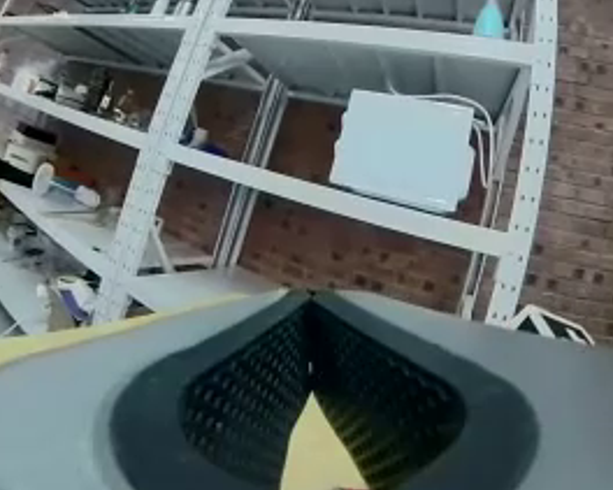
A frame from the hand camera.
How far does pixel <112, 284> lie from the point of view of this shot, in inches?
40.5 inches.

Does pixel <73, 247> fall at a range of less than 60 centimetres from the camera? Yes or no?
No.

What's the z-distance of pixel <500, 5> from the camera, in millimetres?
981 millimetres.

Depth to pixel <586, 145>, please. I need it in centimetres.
112.4 centimetres.

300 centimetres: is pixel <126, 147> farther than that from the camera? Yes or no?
No.

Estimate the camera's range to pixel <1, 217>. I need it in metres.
1.789 metres.

